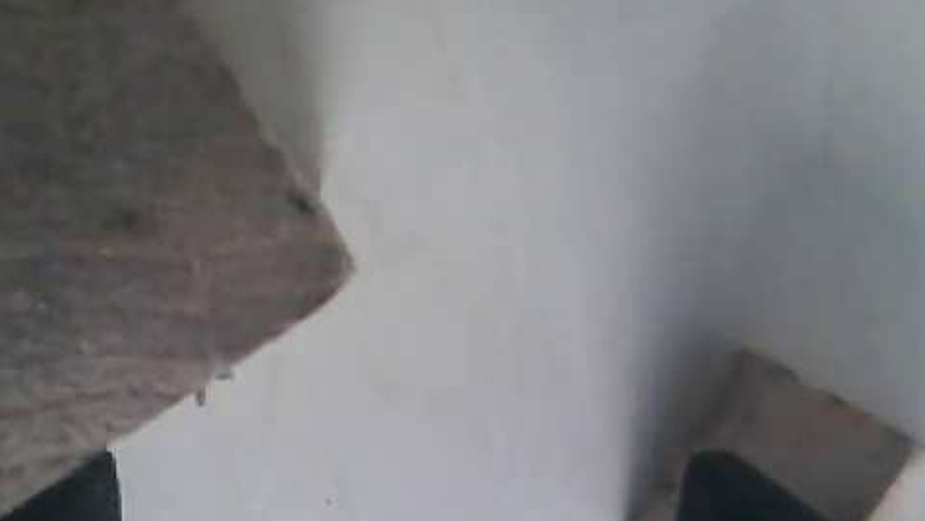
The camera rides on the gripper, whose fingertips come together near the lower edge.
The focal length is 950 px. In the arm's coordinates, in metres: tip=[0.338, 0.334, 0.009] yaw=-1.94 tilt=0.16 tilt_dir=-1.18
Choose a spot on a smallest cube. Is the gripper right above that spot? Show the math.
Smallest cube: pixel (829, 459)
Going straight down, the gripper lands at: (371, 423)
Error right in the picture ≈ 0.057 m
Error up in the picture ≈ 0.004 m
Picture right, in the arm's axes = (cos(yaw), sin(yaw)) = (cos(-1.94), sin(-1.94)) = (-0.361, -0.933)
Picture up, in the arm's axes = (-sin(yaw), cos(yaw)) = (0.933, -0.361)
Move = error right × picture right + error up × picture up = 0.057 × (-0.361, -0.933) + 0.004 × (0.933, -0.361) = (-0.017, -0.055) m
New position = tip + move = (0.338, 0.334) + (-0.017, -0.055) = (0.321, 0.279) m
Length of the move = √((-0.017)² + (-0.055)²) = 0.058 m
Lined up (within 0.02 m)? 0.058 ≥ 0.02, so no
